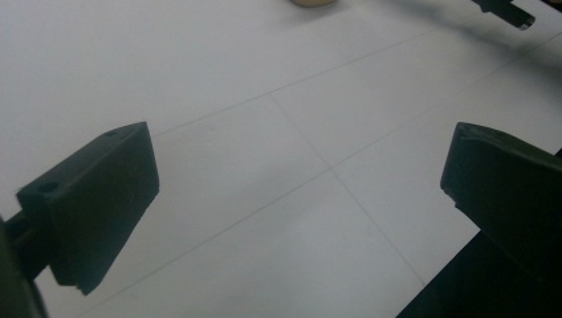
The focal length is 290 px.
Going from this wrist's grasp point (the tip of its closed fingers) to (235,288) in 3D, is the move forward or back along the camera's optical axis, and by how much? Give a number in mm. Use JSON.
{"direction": "forward", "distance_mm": 70}

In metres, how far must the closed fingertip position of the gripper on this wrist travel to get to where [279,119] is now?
0.151

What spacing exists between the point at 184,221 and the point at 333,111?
164 millimetres

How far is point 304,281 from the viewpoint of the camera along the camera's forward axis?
18.8cm

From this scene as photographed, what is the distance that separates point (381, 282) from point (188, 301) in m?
0.126

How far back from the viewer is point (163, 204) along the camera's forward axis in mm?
197

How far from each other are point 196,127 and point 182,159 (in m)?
0.032

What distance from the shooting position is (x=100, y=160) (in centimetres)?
6.4

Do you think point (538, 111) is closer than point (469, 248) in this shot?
No

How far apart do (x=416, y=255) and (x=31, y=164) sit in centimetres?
27.9

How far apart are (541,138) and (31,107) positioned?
480 mm

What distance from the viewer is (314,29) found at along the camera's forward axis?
1.099 feet

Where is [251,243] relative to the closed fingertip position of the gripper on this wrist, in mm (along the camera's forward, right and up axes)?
(87, -25, -61)

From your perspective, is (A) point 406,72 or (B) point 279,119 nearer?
(B) point 279,119

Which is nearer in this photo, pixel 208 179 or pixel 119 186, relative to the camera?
pixel 119 186

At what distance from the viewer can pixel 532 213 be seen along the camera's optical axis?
0.205ft

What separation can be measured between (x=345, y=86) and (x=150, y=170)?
24.6 cm

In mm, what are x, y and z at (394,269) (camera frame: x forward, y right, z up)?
(204, 81, -79)

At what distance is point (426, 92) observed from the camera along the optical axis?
0.313 metres

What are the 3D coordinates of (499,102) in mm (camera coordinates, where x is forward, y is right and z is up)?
(329, 251, 65)

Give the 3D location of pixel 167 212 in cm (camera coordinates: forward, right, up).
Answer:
(19.4, -7.7, -3.6)

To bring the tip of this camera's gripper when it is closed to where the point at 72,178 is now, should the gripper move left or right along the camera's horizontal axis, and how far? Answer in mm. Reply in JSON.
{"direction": "left", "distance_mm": 47}

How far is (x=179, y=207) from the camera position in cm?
19.8

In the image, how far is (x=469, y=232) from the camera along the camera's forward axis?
0.232 metres

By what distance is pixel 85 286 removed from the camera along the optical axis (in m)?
0.061

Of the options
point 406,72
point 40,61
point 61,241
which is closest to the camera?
point 61,241

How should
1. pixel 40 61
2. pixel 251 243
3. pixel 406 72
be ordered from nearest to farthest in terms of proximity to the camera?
pixel 251 243 < pixel 40 61 < pixel 406 72
